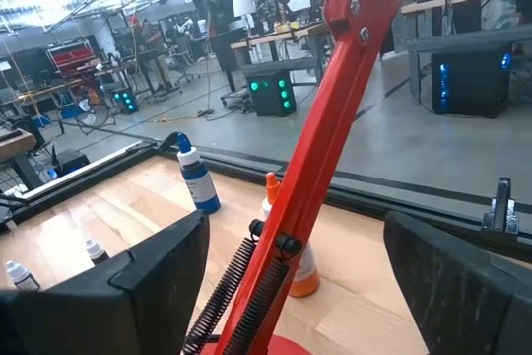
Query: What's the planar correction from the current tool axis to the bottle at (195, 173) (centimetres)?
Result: left 11.2, down 9.1
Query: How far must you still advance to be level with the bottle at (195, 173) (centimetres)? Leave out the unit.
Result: 31.0
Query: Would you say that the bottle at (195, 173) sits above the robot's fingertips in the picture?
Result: yes
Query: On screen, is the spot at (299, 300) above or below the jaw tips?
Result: below
